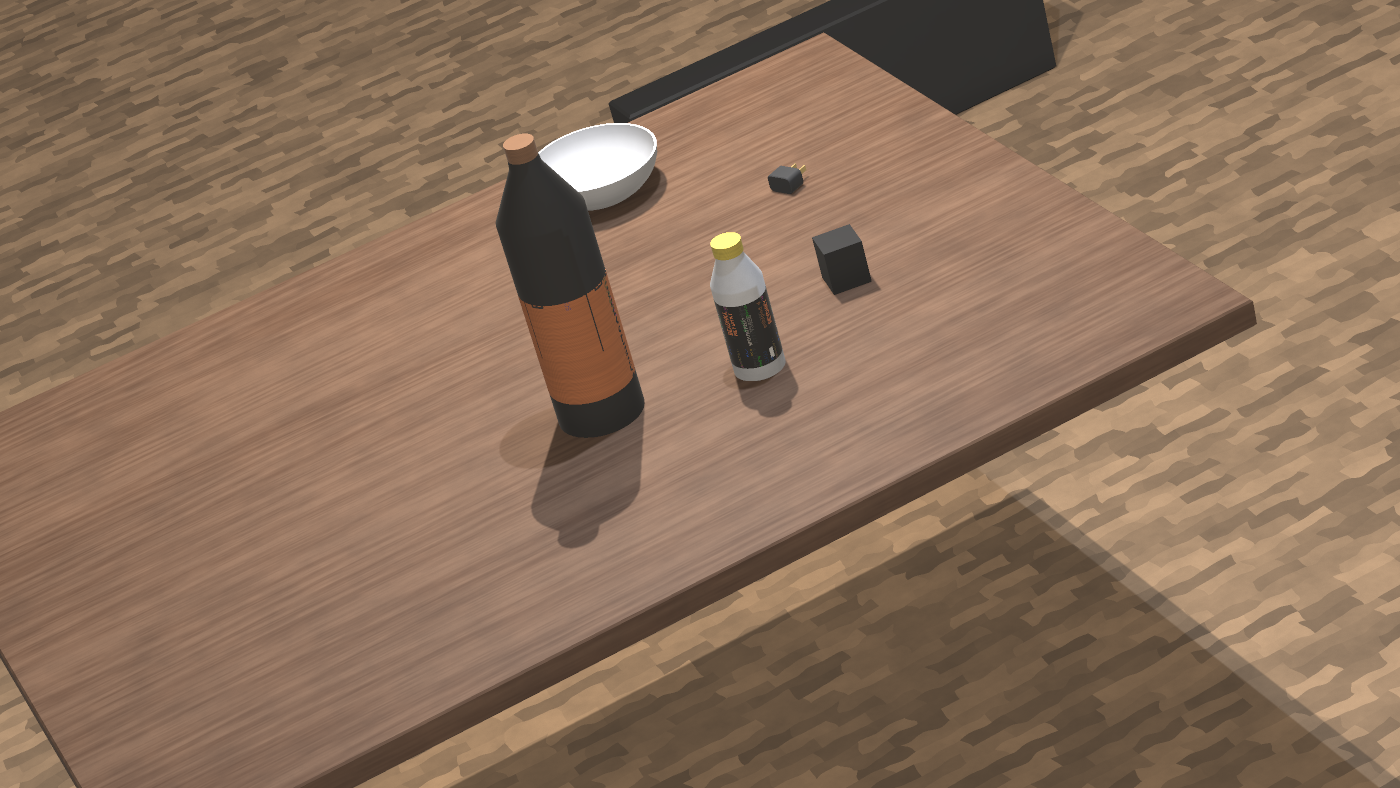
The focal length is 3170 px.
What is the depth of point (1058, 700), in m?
3.752
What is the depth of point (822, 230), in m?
3.326
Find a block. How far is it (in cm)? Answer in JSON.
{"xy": [841, 259], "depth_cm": 319.4}
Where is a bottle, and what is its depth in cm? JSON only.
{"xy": [566, 297], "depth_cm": 301.1}
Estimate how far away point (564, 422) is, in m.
3.106
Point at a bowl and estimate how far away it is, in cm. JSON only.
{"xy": [604, 161], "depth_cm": 354.5}
